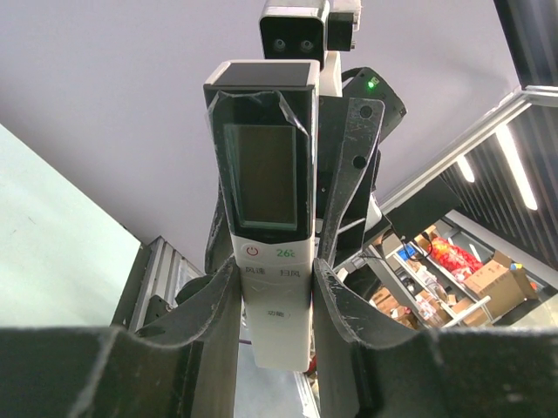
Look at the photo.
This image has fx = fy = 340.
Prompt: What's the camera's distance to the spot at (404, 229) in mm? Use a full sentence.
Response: The depth of the spot at (404, 229) is 1026 mm.

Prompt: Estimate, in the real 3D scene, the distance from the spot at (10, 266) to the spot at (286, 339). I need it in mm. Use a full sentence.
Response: A straight line from the spot at (10, 266) to the spot at (286, 339) would be 416 mm long.

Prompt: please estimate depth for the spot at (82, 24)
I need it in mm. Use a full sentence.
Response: The depth at the spot at (82, 24) is 595 mm.

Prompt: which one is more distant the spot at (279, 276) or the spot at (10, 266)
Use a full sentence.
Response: Of the spot at (279, 276) and the spot at (10, 266), the one with the larger depth is the spot at (10, 266).

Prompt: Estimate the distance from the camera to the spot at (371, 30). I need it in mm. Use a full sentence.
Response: The spot at (371, 30) sits 705 mm from the camera.

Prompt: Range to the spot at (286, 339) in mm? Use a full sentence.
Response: The distance between the lens and the spot at (286, 339) is 159 mm.

